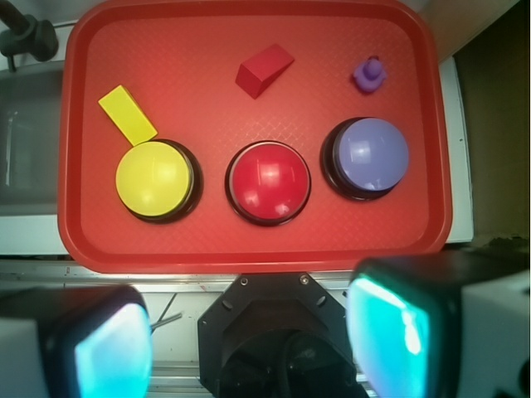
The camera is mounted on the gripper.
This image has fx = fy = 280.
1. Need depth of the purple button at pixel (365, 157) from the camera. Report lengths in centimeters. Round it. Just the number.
26
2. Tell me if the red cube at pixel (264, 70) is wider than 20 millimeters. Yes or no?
Yes.
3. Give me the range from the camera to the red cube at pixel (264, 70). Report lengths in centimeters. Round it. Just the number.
28
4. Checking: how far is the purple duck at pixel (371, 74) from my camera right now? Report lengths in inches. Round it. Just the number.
11
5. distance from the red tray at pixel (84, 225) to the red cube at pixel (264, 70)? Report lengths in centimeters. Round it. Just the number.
25
